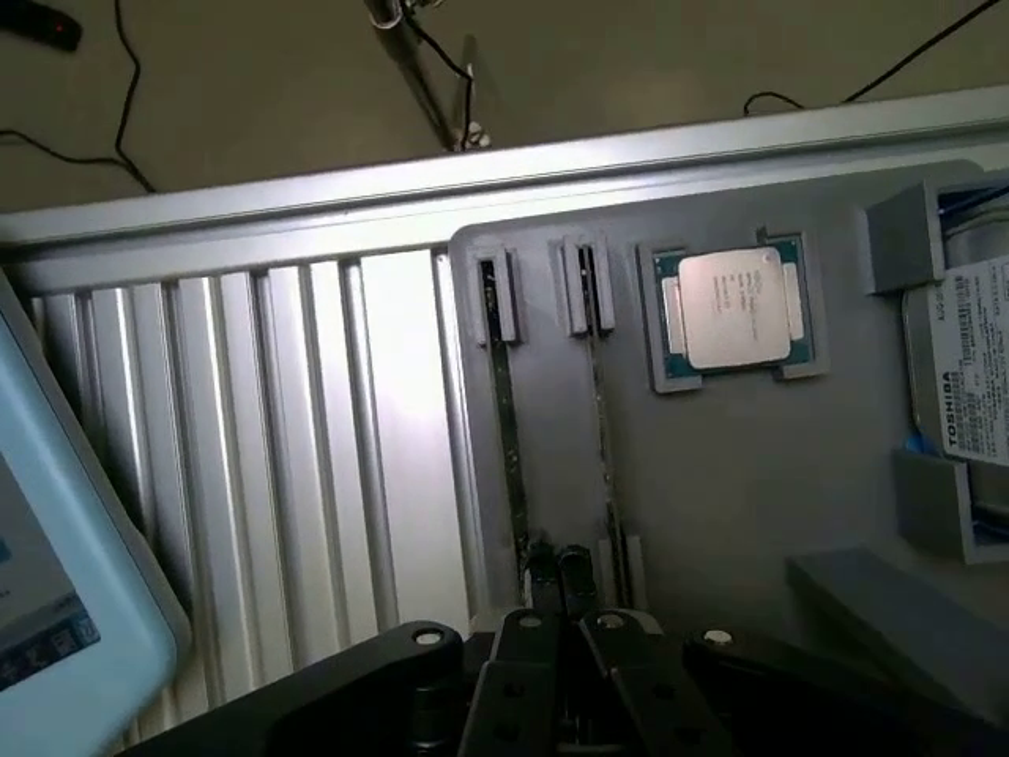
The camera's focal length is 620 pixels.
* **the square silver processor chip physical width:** 0.039 m
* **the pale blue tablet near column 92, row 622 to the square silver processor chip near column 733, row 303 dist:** 0.265 m
